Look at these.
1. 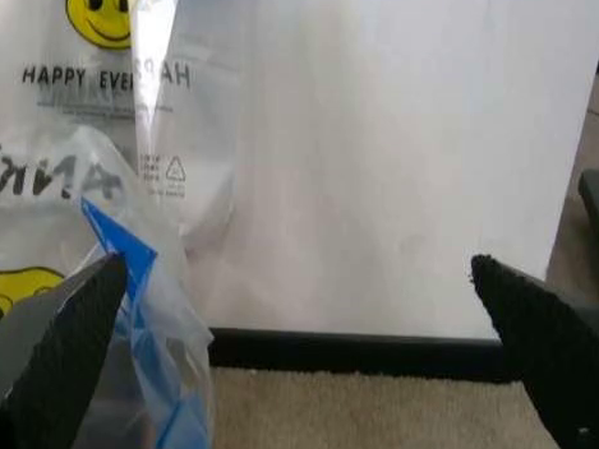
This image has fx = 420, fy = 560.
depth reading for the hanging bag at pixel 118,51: 44.6 cm.
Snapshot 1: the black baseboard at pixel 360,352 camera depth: 59.6 cm.
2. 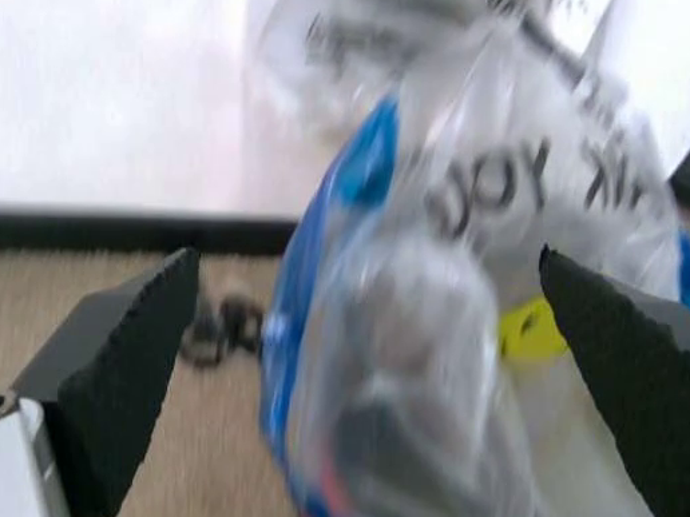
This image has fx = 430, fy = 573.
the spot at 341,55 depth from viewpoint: 40.2 cm.
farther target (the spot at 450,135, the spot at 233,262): The spot at 233,262.
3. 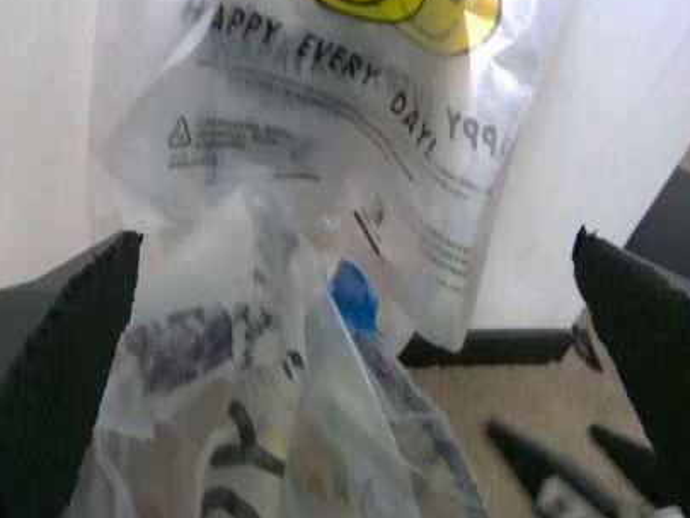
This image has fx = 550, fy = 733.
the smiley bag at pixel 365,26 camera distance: 40.6 cm.
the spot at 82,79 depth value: 39.1 cm.
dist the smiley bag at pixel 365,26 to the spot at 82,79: 20.9 cm.
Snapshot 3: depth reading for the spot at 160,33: 34.6 cm.
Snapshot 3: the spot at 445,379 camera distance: 75.1 cm.
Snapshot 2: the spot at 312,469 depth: 22.7 cm.
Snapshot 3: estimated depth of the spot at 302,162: 45.3 cm.
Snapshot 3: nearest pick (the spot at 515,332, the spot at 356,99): The spot at 356,99.
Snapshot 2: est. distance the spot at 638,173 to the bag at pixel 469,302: 12.2 cm.
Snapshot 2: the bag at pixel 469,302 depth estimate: 21.0 cm.
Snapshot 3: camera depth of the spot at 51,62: 37.8 cm.
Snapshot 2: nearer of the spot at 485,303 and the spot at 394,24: The spot at 485,303.
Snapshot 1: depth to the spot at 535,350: 10.1 cm.
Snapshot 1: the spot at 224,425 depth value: 53.0 cm.
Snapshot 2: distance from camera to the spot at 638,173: 24.6 cm.
